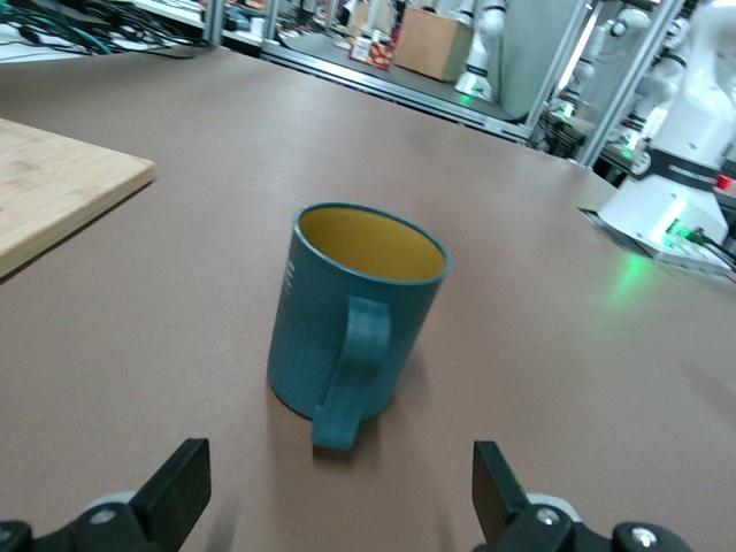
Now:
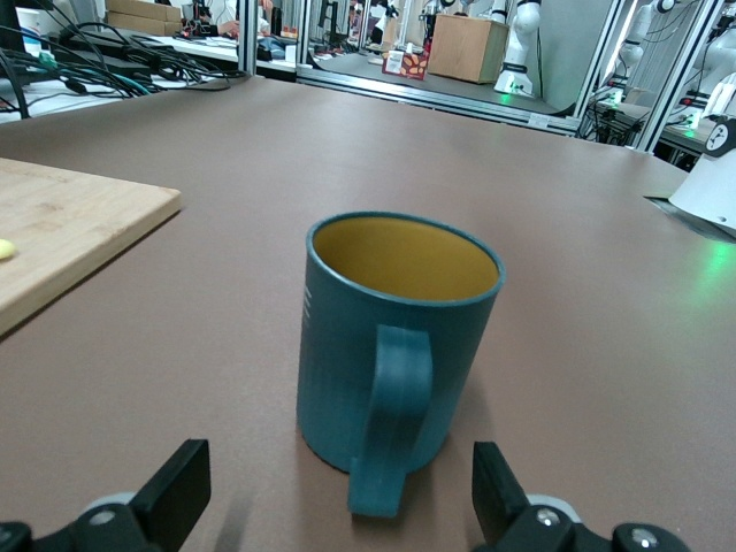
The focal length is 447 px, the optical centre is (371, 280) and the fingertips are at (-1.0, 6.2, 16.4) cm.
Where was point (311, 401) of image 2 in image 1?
[283, 358]
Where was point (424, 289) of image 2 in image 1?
[386, 270]
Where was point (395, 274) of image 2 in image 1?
[363, 256]
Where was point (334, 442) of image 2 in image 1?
[301, 392]
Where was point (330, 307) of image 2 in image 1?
[310, 279]
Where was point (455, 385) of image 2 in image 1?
[403, 352]
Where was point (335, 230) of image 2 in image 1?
[315, 216]
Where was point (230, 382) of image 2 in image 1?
[207, 341]
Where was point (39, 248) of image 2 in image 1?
[21, 206]
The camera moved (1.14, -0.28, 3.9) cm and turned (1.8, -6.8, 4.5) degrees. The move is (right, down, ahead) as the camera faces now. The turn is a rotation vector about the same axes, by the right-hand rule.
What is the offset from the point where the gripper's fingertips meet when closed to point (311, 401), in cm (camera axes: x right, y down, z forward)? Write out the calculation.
In image 1: (283, 358)
Lens distortion: small
Corrected for the turn = (283, 358) rotated by (-1.8, 6.8, -4.5) degrees = (344, 376)
Parallax in x = 344 - 311 = 33 px
Pixels from centre = 344 - 371 = -27 px
Depth = (focal length * move right - pixels from centre * move ahead) / parallax = (447 * 1.14 - (-27) * 3.9) / 33 = (509.58 - (-105.3)) / 33 = 614.88 / 33 = 18.6 cm
Right of the camera = (x - centre x) * depth / focal length = (311 - 371) * 18.6 / 447 = -2.5 cm
Down from the camera = (y - centre y) * depth / focal length = (401 - 280) * 18.6 / 447 = 5.0 cm
Offset = (right, down, depth) - fingertips = (-2.5, 5.0, 18.6) - (-1.0, 6.2, 16.4) = (-1.5, -1.2, 2.2) cm
Between the fingers? no
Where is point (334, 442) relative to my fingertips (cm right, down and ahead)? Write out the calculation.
In image 1: (301, 392)
Lens distortion: small
Corrected for the turn = (301, 392) rotated by (-1.8, 6.8, -4.5) degrees = (364, 409)
Parallax in y = 409 - 442 = -33 px
Pixels from centre = 409 - 280 = 129 px
Depth = (focal length * move down - pixels from centre * move ahead) / parallax = (447 * (-0.28) - 129 * 3.9) / (-33) = (-125.16 - 503.1) / (-33) = -628.26 / (-33) = 19.0 cm
Right of the camera = (x - centre x) * depth / focal length = (334 - 371) * 19.0 / 447 = -1.6 cm
Down from the camera = (y - centre y) * depth / focal length = (442 - 280) * 19.0 / 447 = 6.9 cm
Offset = (right, down, depth) - fingertips = (-1.6, 6.9, 19.0) - (-1.0, 6.2, 16.4) = (-0.6, 0.7, 2.6) cm
Between the fingers? no
